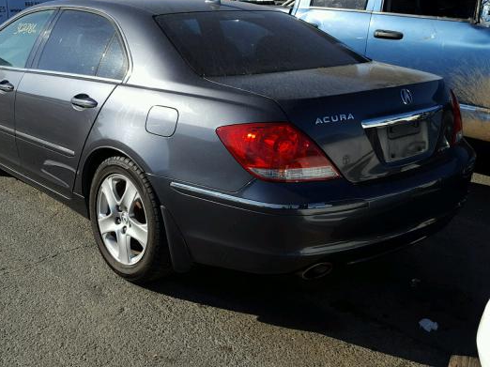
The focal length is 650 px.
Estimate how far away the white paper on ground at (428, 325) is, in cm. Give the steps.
Edge pixels: (419, 321), (437, 329)
Physical size ≈ 9.6 cm
Size in pixels = √((437 - 419)² + (329 - 321)²) = 20 px
Depth = focal length × physical size / size in pixels = 650 × 9.6 / 20 = 312.0 cm
